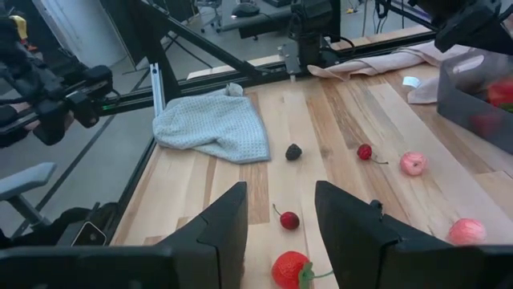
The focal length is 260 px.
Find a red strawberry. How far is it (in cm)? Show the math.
Pixel: (289, 264)
Edges: (273, 264), (299, 273)
Size in the image = √((299 − 273)² + (273 − 264)²) = 28 px
Actual size ≈ 2.9 cm
Distance = focal length × actual size ÷ size in the image = 260 × 2.9 ÷ 28 = 26.9 cm
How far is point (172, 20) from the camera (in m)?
0.56
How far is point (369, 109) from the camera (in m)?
0.48
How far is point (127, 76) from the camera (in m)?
3.44
